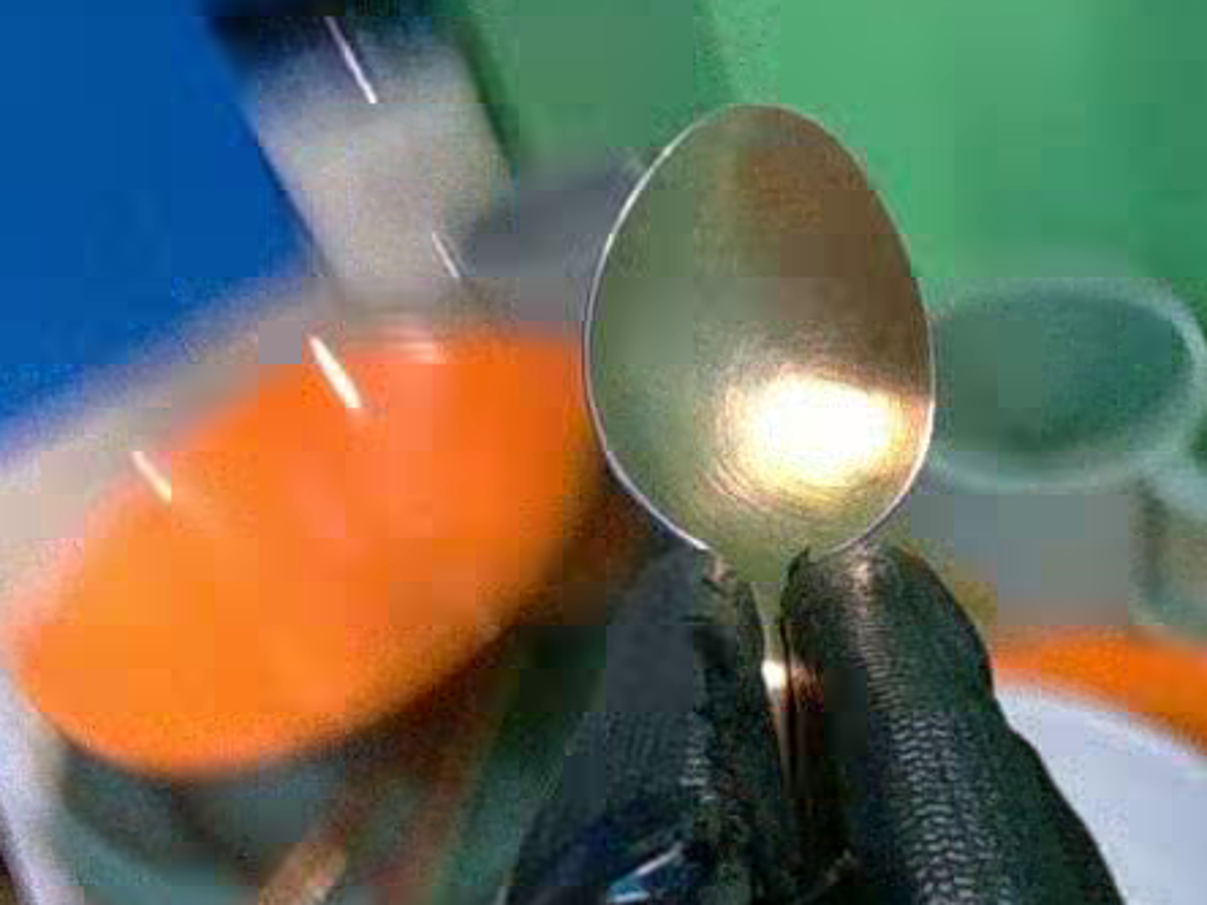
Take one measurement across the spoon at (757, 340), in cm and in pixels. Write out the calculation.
True size ~ 4.1 cm
Edge pixels: (595, 422), (909, 265)
Size in pixels = sqrt((909 - 595)**2 + (422 - 265)**2) = 351 px
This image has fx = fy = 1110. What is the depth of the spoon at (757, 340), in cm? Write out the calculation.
Depth = focal length * true size / size in pixels = 1110 * 4.1 / 351 = 13.0 cm
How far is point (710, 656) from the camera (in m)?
0.08
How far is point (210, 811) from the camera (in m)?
0.33
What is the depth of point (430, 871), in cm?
29.5
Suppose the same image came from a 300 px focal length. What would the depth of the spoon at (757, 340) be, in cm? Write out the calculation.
Depth = focal length * true size / size in pixels = 300 * 4.1 / 351 = 3.5 cm
